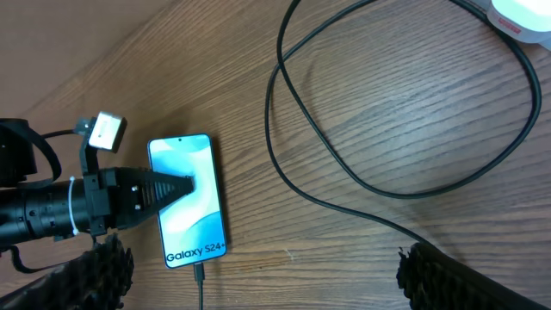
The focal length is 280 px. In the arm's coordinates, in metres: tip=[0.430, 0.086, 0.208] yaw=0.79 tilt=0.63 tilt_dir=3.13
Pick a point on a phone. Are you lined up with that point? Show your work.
Phone: at (181, 154)
Spot straight below the gripper: (368, 190)
Error right in the image ≈ -0.220 m
Error up in the image ≈ 0.035 m
Image right, in the arm's axes = (cos(yaw), sin(yaw)) = (cos(0.79), sin(0.79)) = (0.704, 0.710)
Image up, in the arm's axes = (-sin(yaw), cos(yaw)) = (-0.710, 0.704)
Move = error right * image right + error up * image up = -0.220 * (0.704, 0.710) + 0.035 * (-0.710, 0.704) = (-0.180, -0.132) m
Target = tip + move = (0.430, 0.086) + (-0.180, -0.132) = (0.250, -0.046) m
Distance to move = sqrt((-0.180)^2 + (-0.132)^2) = 0.223 m
Lined up (within 0.02 m)? 0.223 >= 0.02, so no
